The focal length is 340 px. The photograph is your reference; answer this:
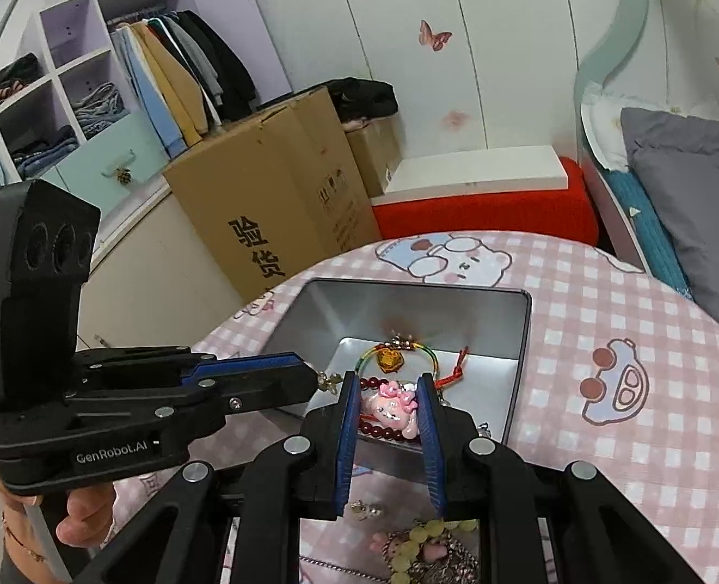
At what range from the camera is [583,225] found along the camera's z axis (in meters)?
0.908

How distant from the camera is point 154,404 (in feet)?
0.299

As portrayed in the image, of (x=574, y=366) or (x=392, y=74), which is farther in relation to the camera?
(x=392, y=74)

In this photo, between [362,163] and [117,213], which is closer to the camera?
[117,213]

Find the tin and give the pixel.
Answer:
(517, 358)

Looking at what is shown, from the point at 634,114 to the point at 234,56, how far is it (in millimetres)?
1435

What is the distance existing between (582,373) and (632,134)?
0.991 meters

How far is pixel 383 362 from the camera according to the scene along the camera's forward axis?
22.8 centimetres

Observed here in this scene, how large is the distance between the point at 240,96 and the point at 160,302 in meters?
0.839

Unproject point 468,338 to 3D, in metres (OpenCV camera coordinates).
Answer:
(0.068, 0.029, 0.202)

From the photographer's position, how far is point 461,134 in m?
1.180

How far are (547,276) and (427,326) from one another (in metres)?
0.114

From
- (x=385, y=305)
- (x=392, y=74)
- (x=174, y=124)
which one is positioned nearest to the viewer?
(x=385, y=305)

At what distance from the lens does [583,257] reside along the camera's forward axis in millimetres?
237

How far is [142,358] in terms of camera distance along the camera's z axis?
144 mm

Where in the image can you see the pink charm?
[389, 411]

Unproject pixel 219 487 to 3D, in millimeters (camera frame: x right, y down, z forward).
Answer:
(-35, 47, 67)

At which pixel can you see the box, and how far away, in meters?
[277, 195], 0.769 meters

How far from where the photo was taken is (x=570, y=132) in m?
1.001

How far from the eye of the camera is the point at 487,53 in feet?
2.994
